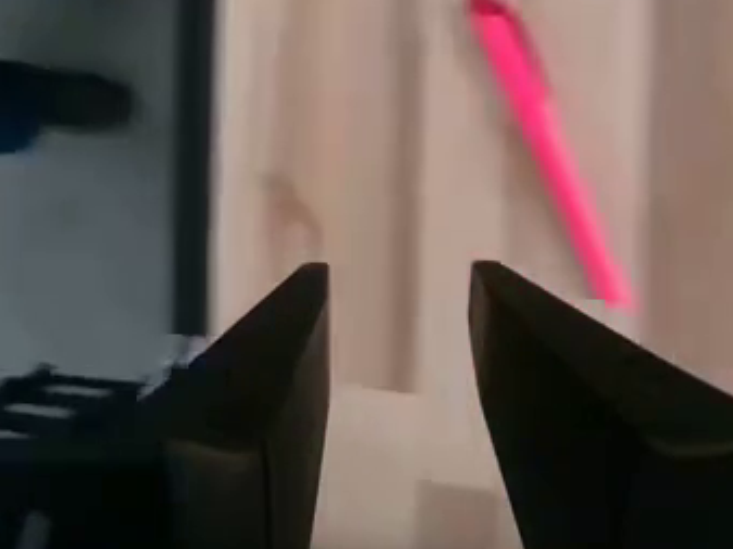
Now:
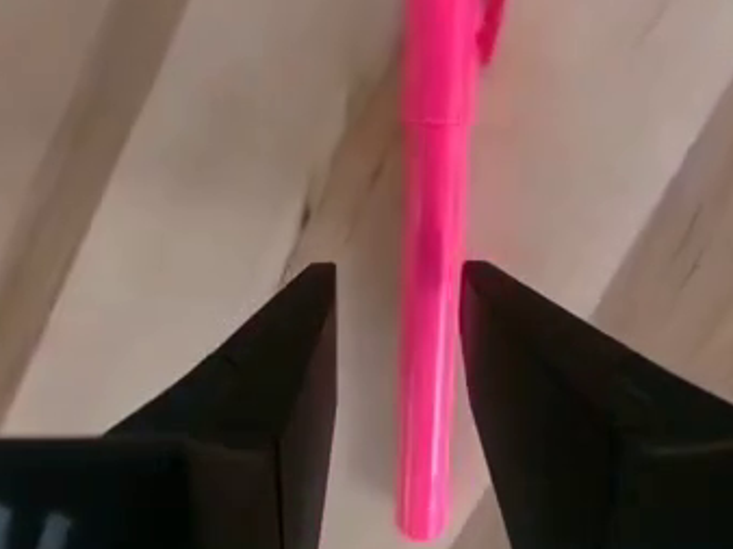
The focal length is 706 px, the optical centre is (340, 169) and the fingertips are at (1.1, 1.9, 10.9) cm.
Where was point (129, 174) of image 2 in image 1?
[451, 210]
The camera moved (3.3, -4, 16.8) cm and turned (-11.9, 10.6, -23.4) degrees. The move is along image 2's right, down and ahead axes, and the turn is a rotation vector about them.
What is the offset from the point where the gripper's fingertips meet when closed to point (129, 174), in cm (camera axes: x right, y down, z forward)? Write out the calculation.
Same point in image 1: (451, 210)
Lens distortion: small
Corrected for the turn = (451, 210) rotated by (11.9, -10.6, 23.4) degrees = (327, 81)
Disparity in x = 327 - 129 = 198 px
Pixels from centre = 327 - 340 = -13 px
Depth = (focal length * move right - pixels from centre * move ahead) / disparity = (706 * 3.3 - (-13) * 16.8) / 198 = (2329.8 - (-218.4)) / 198 = 2548.2 / 198 = 12.9 cm
Right of the camera = (x - centre x) * depth / focal length = (129 - 340) * 12.9 / 706 = -3.9 cm
Down from the camera = (y - centre y) * depth / focal length = (174 - 169) * 12.9 / 706 = 0.1 cm
Offset = (right, down, depth) - fingertips = (-3.9, 0.1, 12.9) - (1.1, 1.9, 10.9) = (-5.0, -1.8, 2.0) cm
Between the fingers? no
